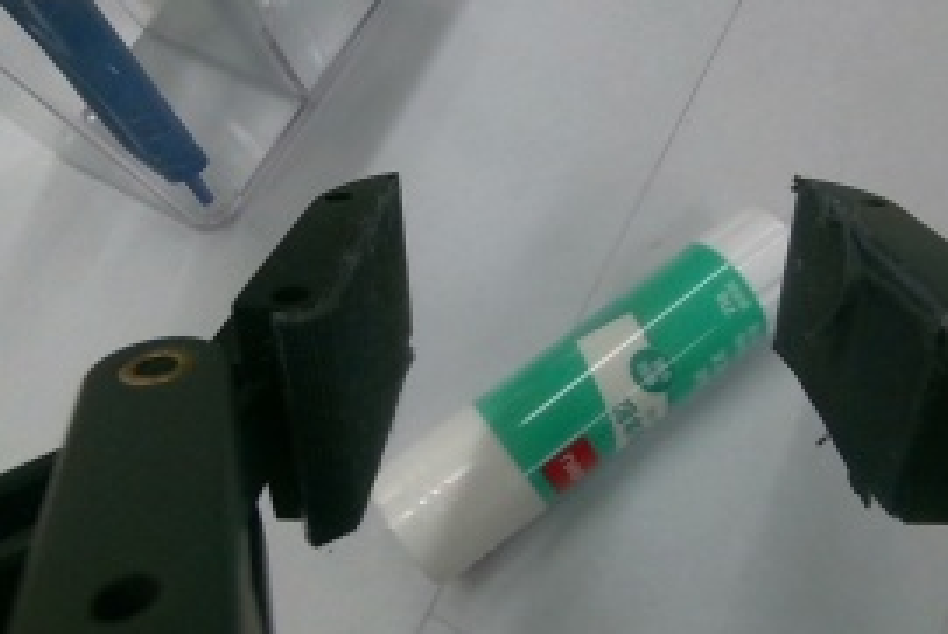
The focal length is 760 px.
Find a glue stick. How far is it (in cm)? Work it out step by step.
Location: (467, 488)
Opposite edges: (562, 340), (631, 437)
Apparent size = sqrt((631 - 562)**2 + (437 - 340)**2) = 119 px
True size ~ 2.3 cm
Depth = focal length * true size / apparent size = 760 * 2.3 / 119 = 14.7 cm
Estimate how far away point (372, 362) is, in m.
0.09
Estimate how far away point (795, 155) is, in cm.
18.2
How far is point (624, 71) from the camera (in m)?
0.19
